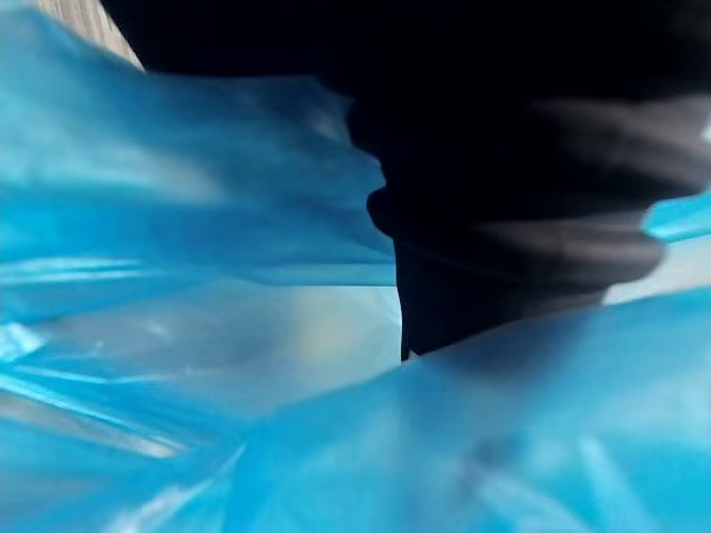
Tell me the distance from the viewpoint to the surface at (693, 452).
Answer:
6.2 in
Please identify which of the surface at (644, 438) and the surface at (13, 451) is nearest the camera.
Answer:
the surface at (644, 438)
At what distance from the camera does the surface at (692, 57) appear?
Answer:
4.0 in
the depth at the surface at (29, 261)?
Answer:
9.8 in
need distance the surface at (680, 459) to the surface at (693, 452)
Answer:
0.3 in
How distant is the surface at (29, 261) from the surface at (13, 451)?
Answer:
5.2 in
